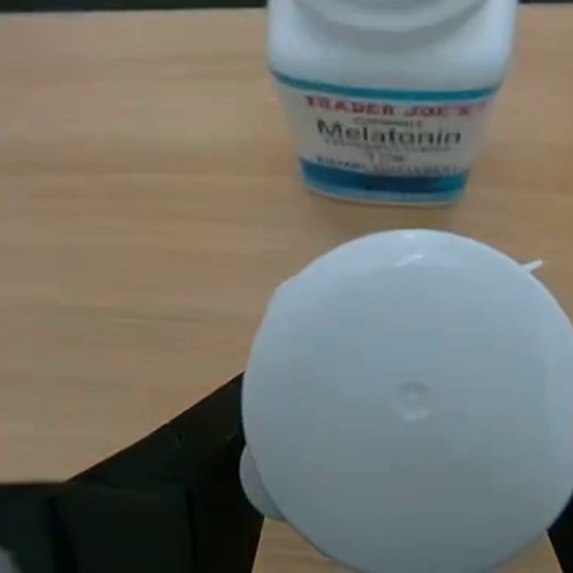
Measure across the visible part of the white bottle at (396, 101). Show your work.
Actual span ~ 4.5 cm
Edges: (282, 101), (491, 101)
Span in pixels = 491 - 282 = 209 px
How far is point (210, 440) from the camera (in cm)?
7.0
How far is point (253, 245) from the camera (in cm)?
15.5
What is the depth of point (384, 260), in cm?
6.2
